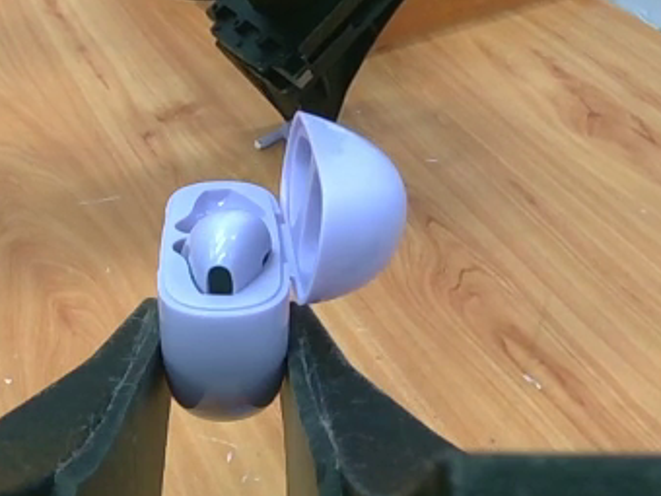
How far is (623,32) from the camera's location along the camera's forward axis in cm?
63.6

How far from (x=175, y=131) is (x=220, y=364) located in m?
0.366

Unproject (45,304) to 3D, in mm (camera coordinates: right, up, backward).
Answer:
(-133, -26, -343)

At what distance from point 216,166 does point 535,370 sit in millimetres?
206

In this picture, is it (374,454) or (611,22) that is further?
(611,22)

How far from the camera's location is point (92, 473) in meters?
0.073

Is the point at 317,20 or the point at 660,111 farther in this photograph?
the point at 660,111

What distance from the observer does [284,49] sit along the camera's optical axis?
368 mm

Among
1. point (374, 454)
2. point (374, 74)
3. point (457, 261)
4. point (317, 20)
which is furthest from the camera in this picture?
point (374, 74)

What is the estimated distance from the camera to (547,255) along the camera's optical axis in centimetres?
41.9

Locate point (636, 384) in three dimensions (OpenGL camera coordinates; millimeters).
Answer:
(139, -62, -361)

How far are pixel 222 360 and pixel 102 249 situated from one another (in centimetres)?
28.4

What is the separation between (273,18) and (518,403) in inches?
8.49

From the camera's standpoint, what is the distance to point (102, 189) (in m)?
0.408

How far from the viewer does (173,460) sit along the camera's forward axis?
29.7cm

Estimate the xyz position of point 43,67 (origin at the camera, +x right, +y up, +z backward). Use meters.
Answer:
(-0.193, 0.122, -0.489)

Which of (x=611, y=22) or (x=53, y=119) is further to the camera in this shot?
(x=611, y=22)

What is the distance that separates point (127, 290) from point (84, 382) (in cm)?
26.5

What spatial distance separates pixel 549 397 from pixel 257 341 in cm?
26.6

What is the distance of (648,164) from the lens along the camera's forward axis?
1.628 ft

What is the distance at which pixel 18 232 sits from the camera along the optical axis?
0.375 m

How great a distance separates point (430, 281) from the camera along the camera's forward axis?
392 mm

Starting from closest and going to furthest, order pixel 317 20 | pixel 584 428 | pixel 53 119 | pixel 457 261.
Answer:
pixel 584 428 → pixel 317 20 → pixel 457 261 → pixel 53 119
